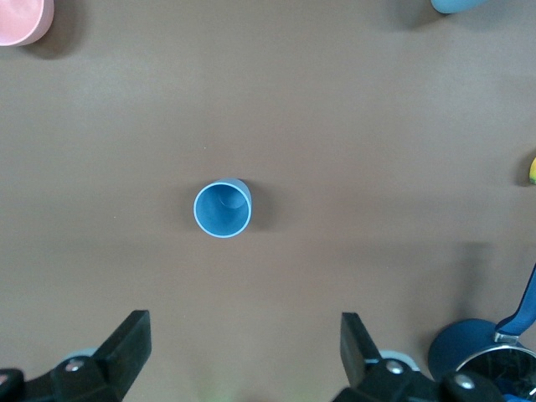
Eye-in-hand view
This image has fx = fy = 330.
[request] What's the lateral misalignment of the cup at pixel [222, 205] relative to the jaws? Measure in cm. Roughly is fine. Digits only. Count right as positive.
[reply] -6
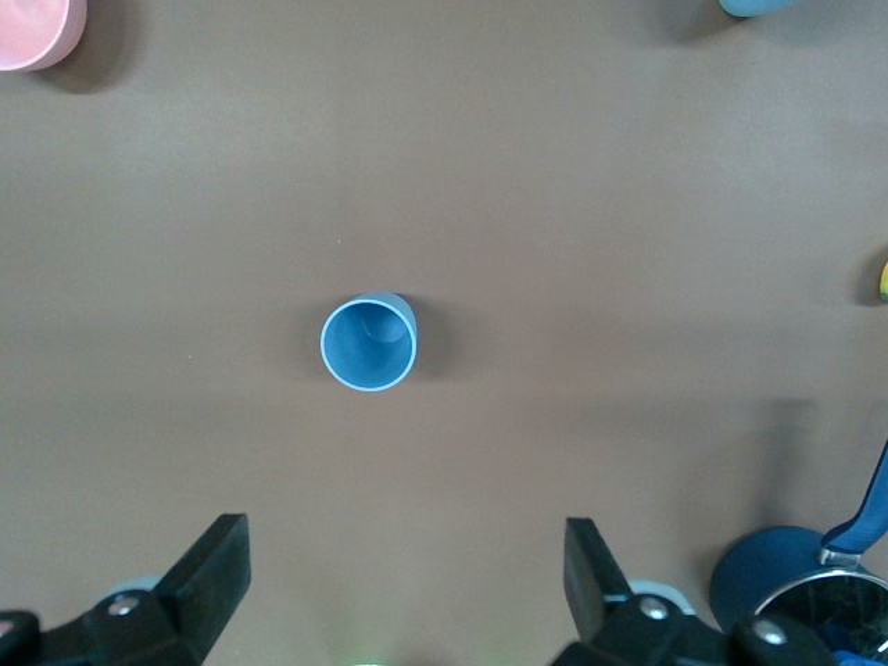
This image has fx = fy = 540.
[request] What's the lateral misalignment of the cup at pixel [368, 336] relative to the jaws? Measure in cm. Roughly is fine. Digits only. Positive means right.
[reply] -6
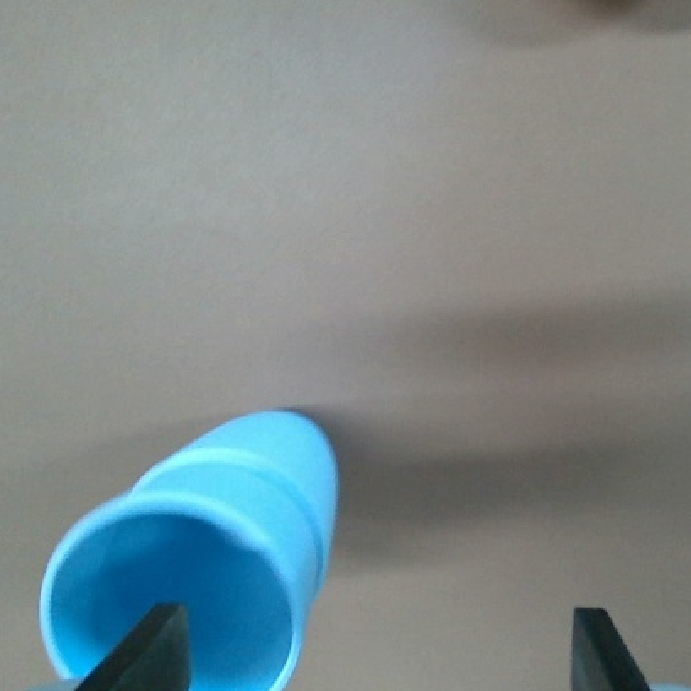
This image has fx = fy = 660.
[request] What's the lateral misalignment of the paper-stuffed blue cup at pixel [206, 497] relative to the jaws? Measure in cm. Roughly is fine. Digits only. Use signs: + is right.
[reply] -6
